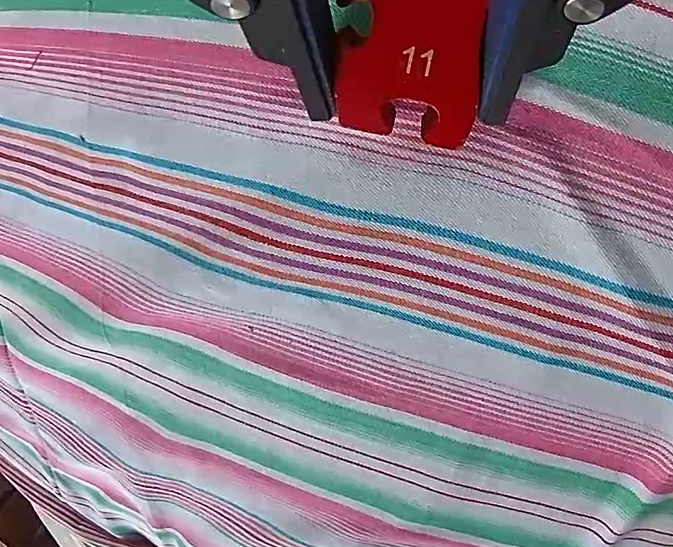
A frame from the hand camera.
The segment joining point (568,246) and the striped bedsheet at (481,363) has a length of five centimetres.
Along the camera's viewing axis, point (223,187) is fifteen centimetres out.
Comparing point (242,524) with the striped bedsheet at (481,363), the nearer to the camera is the striped bedsheet at (481,363).
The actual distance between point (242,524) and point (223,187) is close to nineteen centimetres.
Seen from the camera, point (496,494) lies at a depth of eighteen centimetres.
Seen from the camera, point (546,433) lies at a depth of sixteen centimetres.
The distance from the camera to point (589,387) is fourteen centimetres.
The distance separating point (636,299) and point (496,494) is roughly ten centimetres.
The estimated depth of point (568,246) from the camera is twelve centimetres.
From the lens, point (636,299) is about twelve centimetres away.
